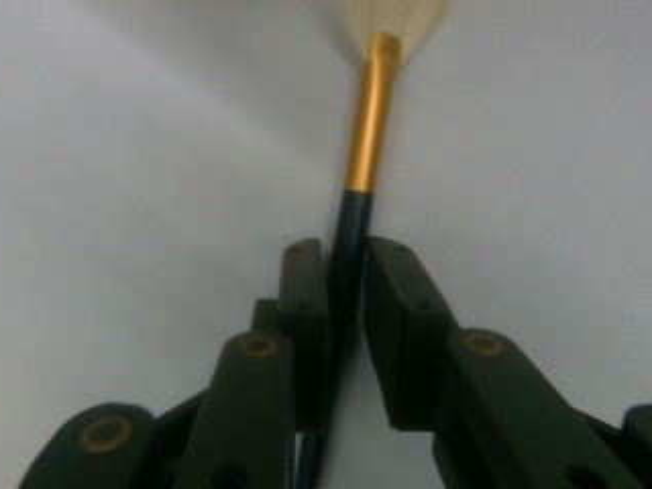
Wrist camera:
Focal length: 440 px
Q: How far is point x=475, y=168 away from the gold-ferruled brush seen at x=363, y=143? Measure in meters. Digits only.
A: 0.028
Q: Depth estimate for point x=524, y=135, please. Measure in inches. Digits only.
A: 4.2
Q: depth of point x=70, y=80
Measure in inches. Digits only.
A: 4.5
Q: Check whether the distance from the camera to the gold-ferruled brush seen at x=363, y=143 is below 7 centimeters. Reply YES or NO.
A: NO
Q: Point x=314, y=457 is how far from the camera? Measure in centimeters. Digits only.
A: 11.6
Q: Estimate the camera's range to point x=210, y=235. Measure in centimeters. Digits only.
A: 11.6
